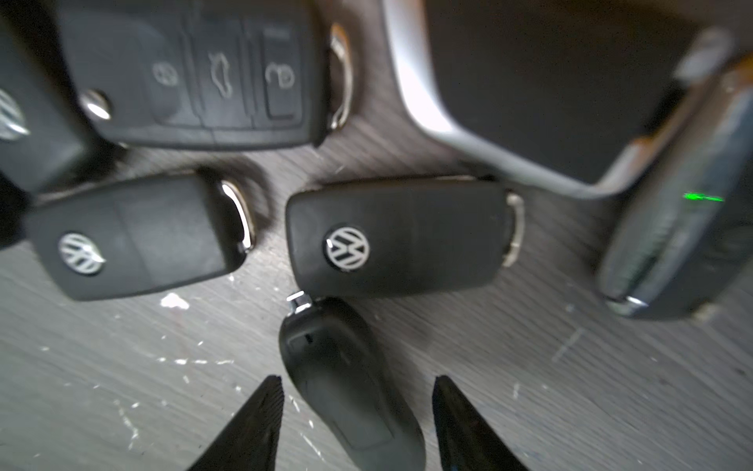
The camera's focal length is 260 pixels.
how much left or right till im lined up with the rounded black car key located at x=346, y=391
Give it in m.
left by 0.007 m

